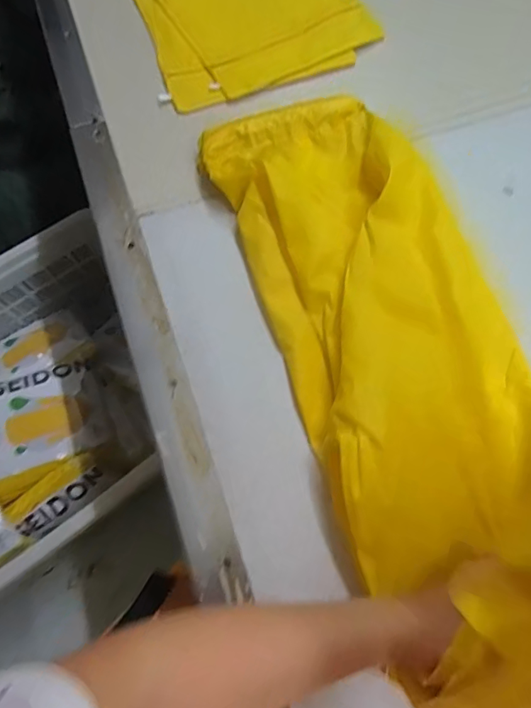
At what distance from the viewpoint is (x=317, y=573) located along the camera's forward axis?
1.434 feet

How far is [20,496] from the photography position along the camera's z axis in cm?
94.1

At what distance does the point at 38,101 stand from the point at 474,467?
1.123m

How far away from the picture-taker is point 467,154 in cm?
61.6

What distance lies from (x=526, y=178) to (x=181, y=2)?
0.563 metres

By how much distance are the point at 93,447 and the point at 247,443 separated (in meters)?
0.632

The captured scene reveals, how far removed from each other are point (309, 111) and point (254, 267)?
0.729 feet

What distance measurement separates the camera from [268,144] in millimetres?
576

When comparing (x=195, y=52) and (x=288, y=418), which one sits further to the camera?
(x=195, y=52)

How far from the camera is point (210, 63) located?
2.138 ft

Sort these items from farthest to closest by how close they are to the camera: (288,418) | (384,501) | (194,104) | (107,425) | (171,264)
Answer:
(107,425)
(194,104)
(171,264)
(288,418)
(384,501)

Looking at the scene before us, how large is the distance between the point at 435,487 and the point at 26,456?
842 millimetres

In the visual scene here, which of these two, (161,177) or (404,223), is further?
(161,177)

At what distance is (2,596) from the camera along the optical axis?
112.2 centimetres

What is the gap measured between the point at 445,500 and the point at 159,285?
1.214ft

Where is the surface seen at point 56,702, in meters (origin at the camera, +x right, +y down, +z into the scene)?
(-0.100, 0.166, 0.239)

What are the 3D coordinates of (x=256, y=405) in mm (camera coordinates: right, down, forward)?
(-9, 53, 498)

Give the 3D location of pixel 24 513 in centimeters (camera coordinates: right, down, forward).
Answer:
(-45.7, 30.2, 93.2)

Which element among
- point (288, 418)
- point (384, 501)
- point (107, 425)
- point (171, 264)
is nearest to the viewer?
point (384, 501)

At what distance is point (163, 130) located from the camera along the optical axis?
0.622 metres

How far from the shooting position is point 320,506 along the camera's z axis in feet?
1.508

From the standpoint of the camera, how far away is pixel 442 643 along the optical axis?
347 mm

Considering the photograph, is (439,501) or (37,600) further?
(37,600)
